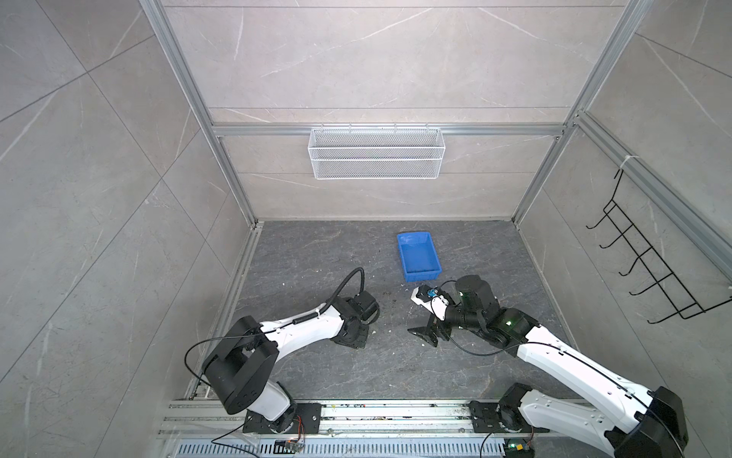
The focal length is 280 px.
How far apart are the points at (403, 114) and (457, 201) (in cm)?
46.0
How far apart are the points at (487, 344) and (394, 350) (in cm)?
30.0
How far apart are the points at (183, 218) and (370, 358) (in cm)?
71.0
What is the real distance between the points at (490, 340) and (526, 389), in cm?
21.9
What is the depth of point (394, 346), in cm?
87.8
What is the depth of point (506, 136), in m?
0.973
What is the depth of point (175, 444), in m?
0.721
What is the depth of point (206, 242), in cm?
94.2
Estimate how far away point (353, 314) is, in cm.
62.6
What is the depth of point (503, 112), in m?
0.913
